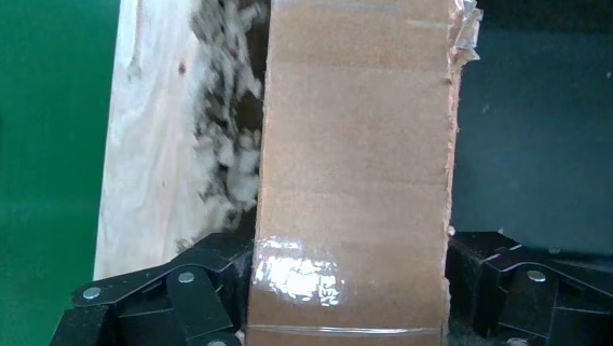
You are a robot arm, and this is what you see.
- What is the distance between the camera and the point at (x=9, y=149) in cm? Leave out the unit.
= 98.2
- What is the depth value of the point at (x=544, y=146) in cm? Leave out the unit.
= 35.7
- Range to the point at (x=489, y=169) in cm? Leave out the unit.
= 36.3
